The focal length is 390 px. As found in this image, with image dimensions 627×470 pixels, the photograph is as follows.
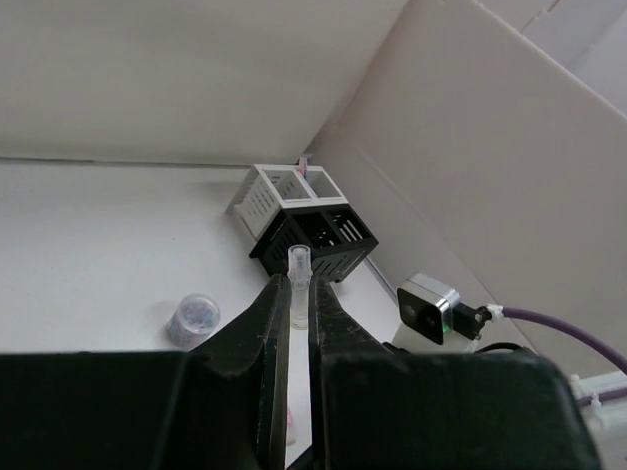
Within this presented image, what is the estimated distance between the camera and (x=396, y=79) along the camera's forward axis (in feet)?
2.97

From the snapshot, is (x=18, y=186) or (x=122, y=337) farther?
(x=18, y=186)

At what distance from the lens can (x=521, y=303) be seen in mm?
780

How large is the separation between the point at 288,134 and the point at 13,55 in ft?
1.80

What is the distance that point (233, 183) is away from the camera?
85.4cm

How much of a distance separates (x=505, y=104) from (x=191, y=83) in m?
0.59

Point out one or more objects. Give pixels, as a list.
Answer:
- thin clear stub (298, 264)

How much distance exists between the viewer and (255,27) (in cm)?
65.9

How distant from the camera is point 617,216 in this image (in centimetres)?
65.7

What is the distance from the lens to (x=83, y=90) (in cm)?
58.7

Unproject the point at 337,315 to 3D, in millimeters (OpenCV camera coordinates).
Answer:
(6, 21, 100)

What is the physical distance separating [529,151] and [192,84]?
63.2cm

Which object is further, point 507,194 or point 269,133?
point 269,133

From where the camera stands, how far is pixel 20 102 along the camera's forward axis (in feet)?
1.81

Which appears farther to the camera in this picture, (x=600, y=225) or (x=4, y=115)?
(x=600, y=225)

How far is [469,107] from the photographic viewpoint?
0.80 m

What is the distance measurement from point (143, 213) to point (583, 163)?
2.521ft

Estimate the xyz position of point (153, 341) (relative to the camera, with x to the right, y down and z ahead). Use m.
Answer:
(-0.214, 0.143, 0.522)
